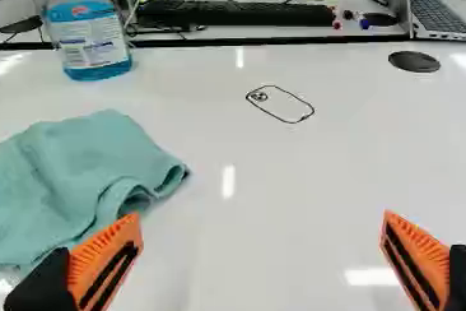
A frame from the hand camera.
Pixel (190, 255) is 0.0 cm above the table.
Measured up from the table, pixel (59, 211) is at 1.9 cm.
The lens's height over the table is 23.3 cm.
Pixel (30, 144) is 3.0 cm above the table.
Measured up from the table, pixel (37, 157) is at 2.8 cm.
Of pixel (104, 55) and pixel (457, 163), pixel (457, 163) is lower.
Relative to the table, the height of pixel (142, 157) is 1.9 cm.
